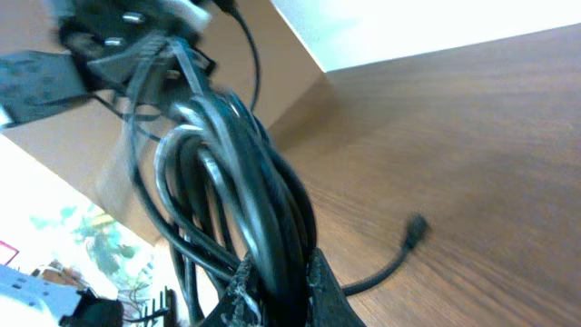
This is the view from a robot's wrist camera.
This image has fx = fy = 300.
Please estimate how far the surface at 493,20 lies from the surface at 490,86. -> 0.159 m
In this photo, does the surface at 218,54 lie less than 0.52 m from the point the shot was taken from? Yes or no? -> No
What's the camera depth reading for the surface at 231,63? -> 0.911 m
